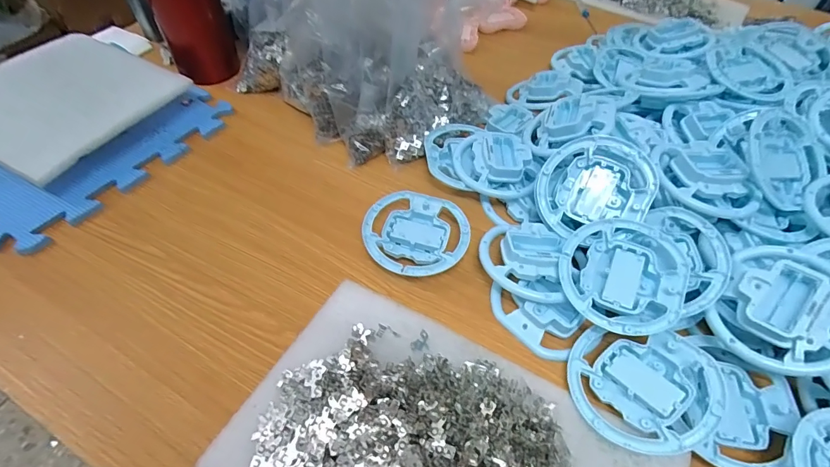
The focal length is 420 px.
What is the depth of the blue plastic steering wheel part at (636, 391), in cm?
32.6
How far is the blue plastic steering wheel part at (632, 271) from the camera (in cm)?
37.2
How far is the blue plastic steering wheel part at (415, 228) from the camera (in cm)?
42.6
